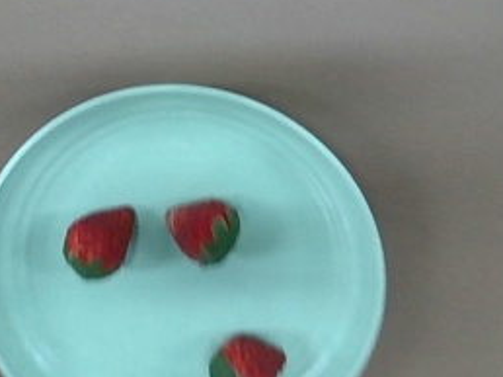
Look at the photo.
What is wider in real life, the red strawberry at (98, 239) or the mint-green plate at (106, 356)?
mint-green plate

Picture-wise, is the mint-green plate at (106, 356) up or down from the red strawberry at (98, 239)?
down

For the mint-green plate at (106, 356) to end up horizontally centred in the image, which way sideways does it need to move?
right

